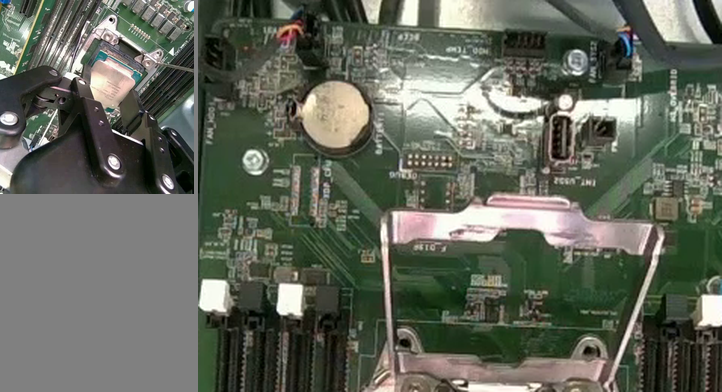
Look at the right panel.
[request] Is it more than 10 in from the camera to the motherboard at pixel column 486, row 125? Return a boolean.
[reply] false
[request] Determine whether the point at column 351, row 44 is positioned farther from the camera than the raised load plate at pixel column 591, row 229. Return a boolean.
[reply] true
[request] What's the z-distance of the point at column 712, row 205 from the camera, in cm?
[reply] 18.2 cm
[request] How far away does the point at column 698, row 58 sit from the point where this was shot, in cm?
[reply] 17.7 cm
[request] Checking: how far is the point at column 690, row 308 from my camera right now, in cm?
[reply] 16.4 cm
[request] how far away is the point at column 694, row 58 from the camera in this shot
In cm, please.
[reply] 17.6 cm
